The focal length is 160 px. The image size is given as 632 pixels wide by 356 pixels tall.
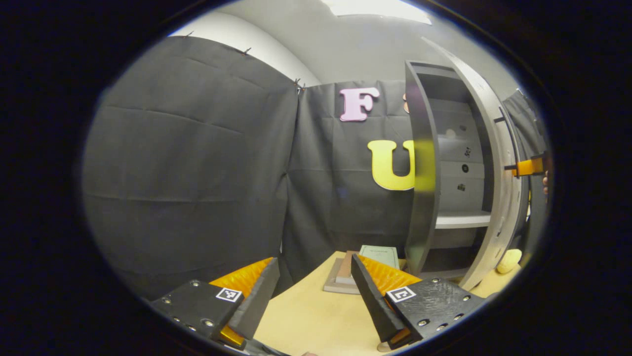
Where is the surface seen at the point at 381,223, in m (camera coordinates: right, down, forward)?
(0.378, 0.279, 0.802)

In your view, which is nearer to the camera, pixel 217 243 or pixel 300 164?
pixel 217 243

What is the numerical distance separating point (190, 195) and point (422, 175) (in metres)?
0.908

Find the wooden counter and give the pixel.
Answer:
(310,321)

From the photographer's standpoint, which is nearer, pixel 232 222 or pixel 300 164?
pixel 232 222

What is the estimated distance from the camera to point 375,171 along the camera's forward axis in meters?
0.858

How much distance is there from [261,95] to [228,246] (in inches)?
39.37

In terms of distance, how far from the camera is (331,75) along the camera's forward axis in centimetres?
209.7

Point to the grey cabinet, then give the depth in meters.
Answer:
[424, 198], 0.430 meters

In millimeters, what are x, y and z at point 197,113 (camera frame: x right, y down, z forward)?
(-520, -332, 495)

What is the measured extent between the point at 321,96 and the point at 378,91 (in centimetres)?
44.9

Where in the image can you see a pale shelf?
(461, 220)

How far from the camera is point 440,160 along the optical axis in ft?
1.062

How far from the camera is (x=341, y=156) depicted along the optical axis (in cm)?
96.3

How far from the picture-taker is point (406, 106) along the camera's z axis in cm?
83.0

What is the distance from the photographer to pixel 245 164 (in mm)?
763

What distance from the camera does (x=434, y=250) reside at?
1.547 ft

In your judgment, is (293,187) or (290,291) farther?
(293,187)

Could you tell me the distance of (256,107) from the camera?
0.804 m

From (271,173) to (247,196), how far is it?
0.235m
